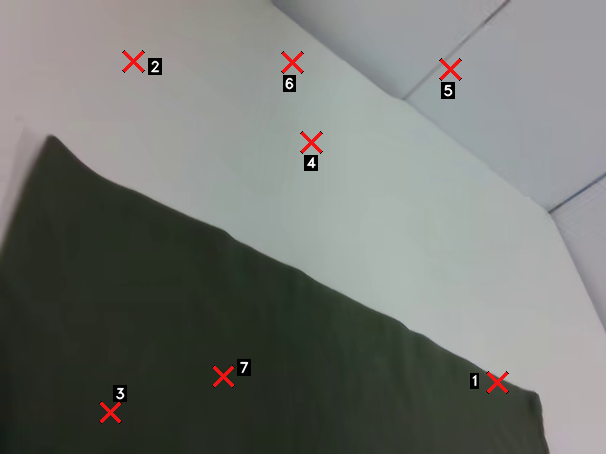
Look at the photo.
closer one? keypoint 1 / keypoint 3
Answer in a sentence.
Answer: Keypoint 3 is the nearer one.
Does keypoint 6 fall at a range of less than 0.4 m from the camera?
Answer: no
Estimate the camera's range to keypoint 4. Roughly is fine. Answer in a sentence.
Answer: Keypoint 4 sits about 0.60 m away.
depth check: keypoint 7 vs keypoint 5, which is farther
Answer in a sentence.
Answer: That would be keypoint 5.
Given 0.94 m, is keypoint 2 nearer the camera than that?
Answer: yes
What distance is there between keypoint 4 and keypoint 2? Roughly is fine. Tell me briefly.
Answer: Approximately 0.20 m.
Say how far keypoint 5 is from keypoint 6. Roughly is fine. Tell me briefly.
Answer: Estimated: 0.28 m.
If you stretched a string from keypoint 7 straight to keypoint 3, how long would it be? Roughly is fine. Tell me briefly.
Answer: Approximately 0.08 m.
